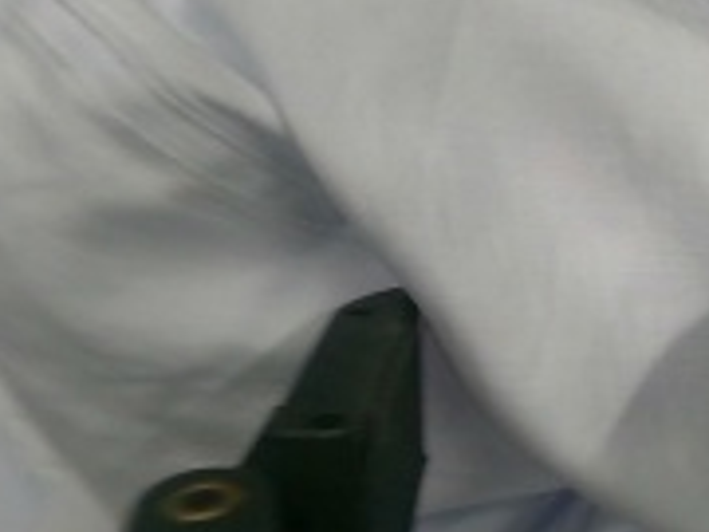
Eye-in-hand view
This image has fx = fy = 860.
camera depth of the spot at pixel (364, 116): 4 inches.
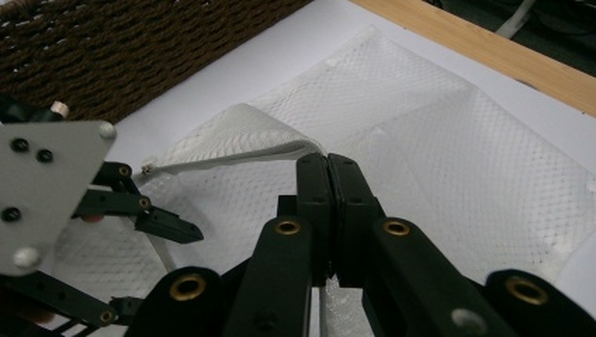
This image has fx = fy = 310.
camera depth of the spot at pixel (537, 35): 51 inches.
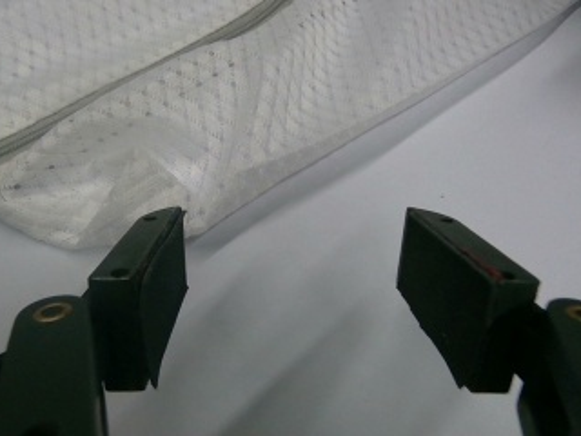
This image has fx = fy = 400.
camera depth of the spot at pixel (216, 267): 5 inches.
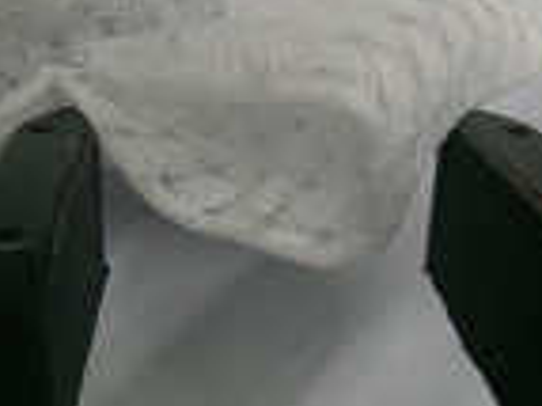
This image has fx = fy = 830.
camera depth of the spot at pixel (369, 267): 5 inches.
